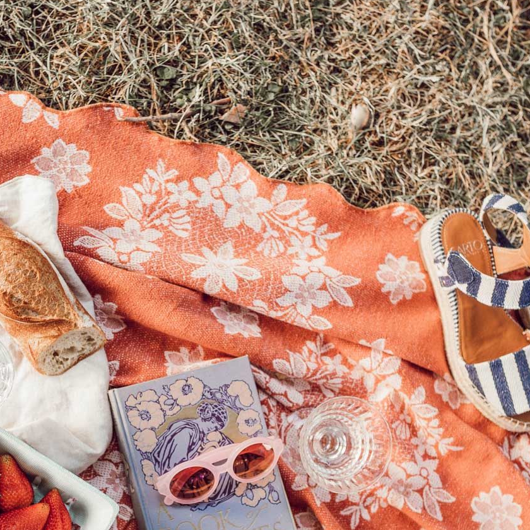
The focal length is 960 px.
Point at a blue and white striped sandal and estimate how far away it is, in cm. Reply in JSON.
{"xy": [490, 312], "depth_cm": 103.8}
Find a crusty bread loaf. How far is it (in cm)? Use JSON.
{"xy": [23, 289], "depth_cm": 91.2}
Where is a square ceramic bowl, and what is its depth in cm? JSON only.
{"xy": [43, 481], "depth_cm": 90.2}
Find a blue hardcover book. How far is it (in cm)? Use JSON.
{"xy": [232, 503], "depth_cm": 97.6}
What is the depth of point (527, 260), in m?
1.05
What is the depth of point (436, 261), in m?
1.03
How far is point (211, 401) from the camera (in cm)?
98.5
